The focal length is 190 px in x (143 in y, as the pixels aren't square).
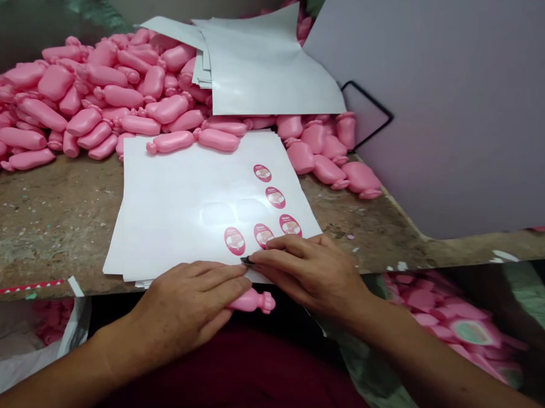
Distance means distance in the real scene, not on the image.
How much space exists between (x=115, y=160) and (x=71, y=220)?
16.6cm

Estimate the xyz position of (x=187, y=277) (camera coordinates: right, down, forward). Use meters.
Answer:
(-0.075, 0.093, 0.160)

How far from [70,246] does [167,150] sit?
0.252m

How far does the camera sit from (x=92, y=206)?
0.217 metres

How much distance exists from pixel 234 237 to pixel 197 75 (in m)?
0.372

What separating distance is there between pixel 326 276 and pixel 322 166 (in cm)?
25.1

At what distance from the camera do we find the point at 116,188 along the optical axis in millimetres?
249

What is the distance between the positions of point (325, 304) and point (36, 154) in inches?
19.70

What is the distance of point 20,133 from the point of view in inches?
7.57

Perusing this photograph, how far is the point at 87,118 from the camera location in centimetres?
23.0

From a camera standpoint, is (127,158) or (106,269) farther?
(127,158)

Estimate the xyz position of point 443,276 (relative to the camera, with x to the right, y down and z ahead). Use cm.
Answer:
(40.7, 25.5, 70.6)

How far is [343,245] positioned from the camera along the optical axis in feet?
1.049

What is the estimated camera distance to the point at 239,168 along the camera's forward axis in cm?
31.9

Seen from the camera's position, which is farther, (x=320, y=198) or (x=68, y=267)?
(x=320, y=198)

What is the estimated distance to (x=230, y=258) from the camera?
0.749 feet

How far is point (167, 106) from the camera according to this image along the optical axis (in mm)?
307

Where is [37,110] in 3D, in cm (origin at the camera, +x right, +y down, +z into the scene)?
(-37.1, -21.4, 19.4)

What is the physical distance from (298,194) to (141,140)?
0.977 feet

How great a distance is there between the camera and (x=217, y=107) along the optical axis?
329 millimetres
